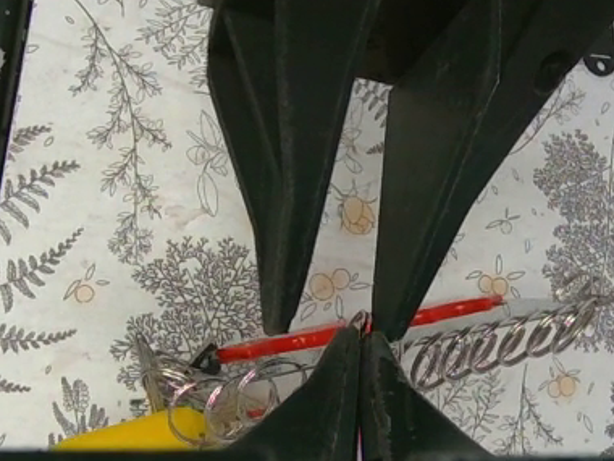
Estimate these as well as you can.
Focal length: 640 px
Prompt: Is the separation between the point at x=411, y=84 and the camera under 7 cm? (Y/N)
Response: N

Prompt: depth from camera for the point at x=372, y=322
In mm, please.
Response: 170 mm

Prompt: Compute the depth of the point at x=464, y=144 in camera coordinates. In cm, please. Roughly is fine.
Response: 14 cm

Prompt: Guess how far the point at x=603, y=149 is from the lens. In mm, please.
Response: 340 mm

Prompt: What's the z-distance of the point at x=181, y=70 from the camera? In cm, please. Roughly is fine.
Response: 30 cm

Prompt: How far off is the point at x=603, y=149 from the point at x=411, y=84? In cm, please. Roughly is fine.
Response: 22 cm

